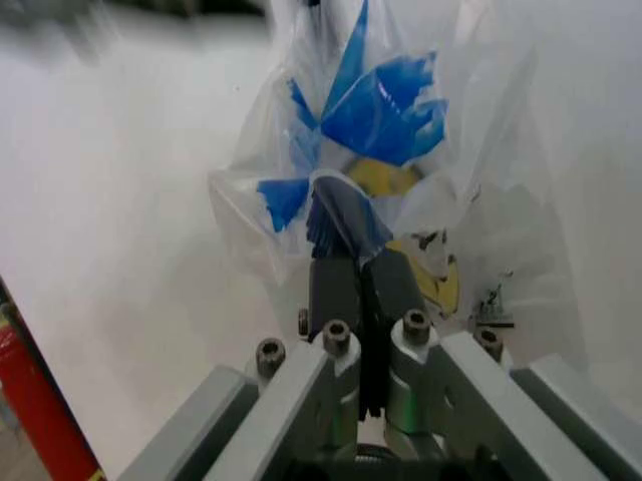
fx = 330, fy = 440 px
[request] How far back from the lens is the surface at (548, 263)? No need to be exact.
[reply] About 14 inches
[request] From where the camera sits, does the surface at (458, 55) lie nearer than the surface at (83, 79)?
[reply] Yes
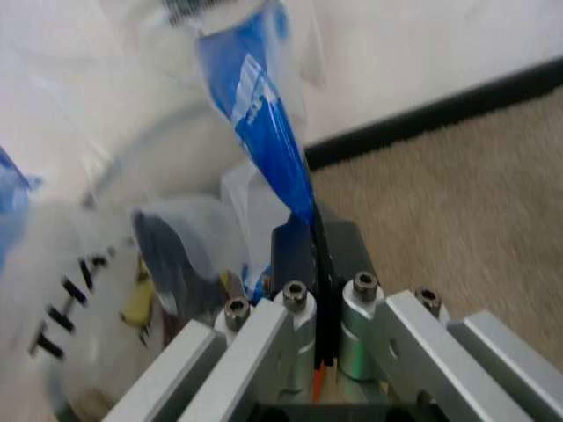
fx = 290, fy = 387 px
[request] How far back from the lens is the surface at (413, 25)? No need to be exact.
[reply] About 16 inches
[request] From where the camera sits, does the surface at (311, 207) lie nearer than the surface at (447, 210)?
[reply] Yes
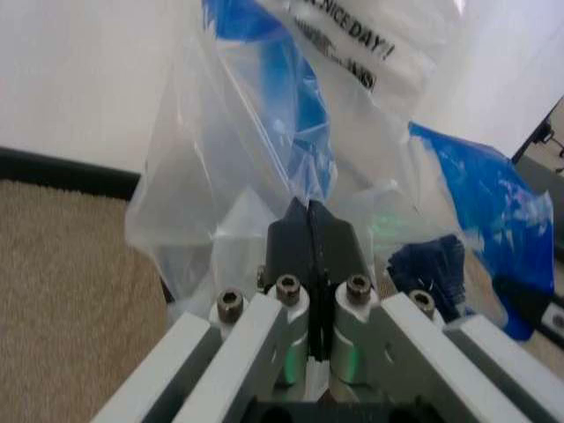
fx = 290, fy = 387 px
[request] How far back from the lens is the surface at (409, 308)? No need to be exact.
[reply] About 3 inches
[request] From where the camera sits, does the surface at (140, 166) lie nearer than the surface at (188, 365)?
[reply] No
